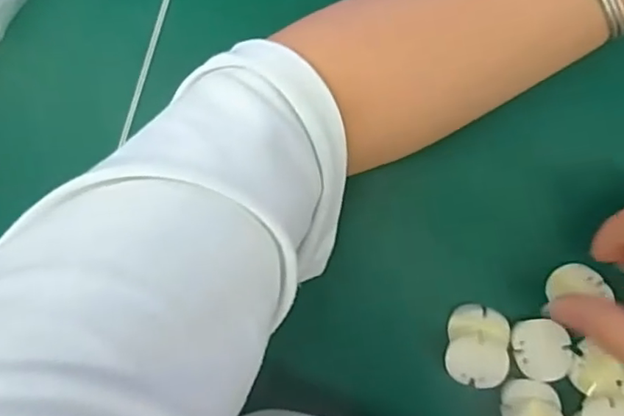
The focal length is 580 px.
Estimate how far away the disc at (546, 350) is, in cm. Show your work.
Endpoints: (542, 318), (542, 382)
Actual size ~ 3.0 cm
Apparent size = 382 - 318 = 64 px
Distance from the camera = focal length * actual size / apparent size = 580 * 3.0 / 64 = 27.2 cm
